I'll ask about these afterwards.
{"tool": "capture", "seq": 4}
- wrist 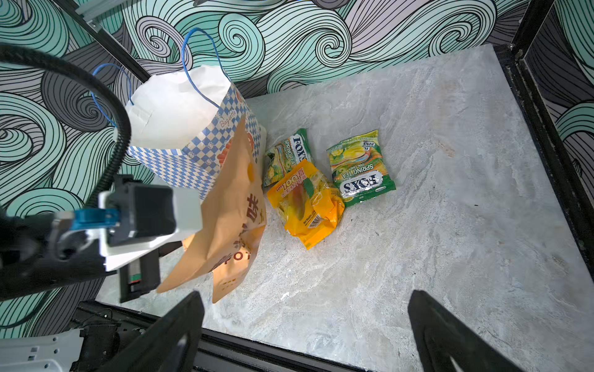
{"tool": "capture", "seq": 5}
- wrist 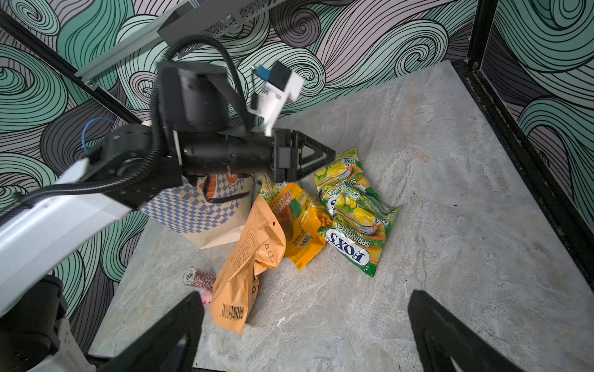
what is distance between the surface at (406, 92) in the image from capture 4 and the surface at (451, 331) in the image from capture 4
Estimated: 62.4 centimetres.

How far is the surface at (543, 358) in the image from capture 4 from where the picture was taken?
The surface at (543, 358) in the image from capture 4 sits about 29.0 centimetres away.

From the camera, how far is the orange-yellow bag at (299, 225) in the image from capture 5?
Looks like 46.7 centimetres.

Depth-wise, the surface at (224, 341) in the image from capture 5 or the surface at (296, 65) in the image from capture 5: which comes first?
That would be the surface at (224, 341) in the image from capture 5.

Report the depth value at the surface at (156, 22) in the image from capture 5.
Looks like 57.7 centimetres.

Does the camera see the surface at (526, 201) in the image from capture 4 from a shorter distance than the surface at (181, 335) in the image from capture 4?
no

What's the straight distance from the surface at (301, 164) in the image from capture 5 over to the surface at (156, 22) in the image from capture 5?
Straight line: 62.6 centimetres.

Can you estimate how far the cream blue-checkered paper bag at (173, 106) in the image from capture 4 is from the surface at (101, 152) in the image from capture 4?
Roughly 36.7 centimetres.

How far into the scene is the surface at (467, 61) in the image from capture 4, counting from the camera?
55.5 centimetres or so.

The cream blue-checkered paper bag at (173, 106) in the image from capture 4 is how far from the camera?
Close to 57.3 centimetres.

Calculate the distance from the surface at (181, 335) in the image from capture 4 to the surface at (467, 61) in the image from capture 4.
About 76.0 centimetres.

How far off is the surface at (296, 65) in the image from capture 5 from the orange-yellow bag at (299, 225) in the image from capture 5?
roughly 48.9 centimetres

